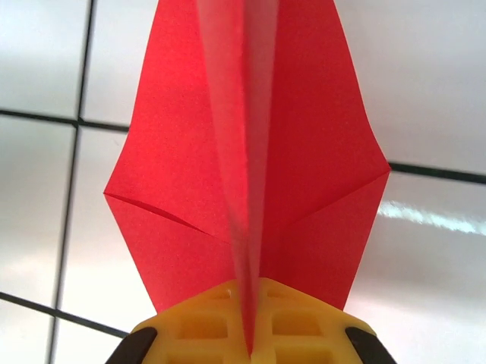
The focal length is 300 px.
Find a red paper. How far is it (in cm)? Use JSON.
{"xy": [250, 174], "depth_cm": 8.8}
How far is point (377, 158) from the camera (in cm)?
10.2
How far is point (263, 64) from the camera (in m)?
0.09
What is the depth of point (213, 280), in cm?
9.7
